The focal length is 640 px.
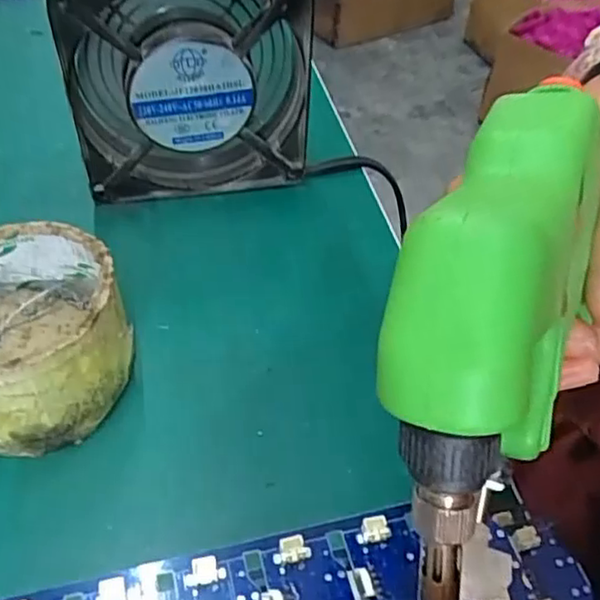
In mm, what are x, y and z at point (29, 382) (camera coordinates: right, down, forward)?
(-95, 29, 222)

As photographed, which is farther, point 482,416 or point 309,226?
point 309,226

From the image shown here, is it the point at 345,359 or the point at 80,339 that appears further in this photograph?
the point at 345,359

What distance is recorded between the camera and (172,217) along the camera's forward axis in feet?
1.141

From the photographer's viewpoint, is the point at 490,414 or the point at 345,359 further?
the point at 345,359

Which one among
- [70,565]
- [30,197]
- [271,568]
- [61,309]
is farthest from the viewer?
[30,197]

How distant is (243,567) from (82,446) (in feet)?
0.331

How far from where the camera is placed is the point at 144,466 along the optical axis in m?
0.248

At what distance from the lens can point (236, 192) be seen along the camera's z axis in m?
0.362

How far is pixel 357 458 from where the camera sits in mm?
255

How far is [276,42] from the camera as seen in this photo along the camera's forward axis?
1.080ft

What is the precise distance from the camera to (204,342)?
0.959 feet

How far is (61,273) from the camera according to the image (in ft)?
0.941

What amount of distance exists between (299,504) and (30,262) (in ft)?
0.514

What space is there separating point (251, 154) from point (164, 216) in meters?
0.061

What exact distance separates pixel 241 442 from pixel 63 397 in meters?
0.071

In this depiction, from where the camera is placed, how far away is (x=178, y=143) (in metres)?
0.329

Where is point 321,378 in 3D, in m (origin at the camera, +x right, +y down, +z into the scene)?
(0.009, 0.034, 0.282)

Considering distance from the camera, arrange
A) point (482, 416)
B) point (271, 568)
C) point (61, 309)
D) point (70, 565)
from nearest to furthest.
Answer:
point (482, 416)
point (271, 568)
point (70, 565)
point (61, 309)

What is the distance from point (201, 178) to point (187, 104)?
0.186 ft

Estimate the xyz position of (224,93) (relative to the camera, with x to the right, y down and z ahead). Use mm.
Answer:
(-38, -103, 313)

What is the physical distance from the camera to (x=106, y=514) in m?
0.234

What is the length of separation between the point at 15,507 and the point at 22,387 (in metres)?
0.047
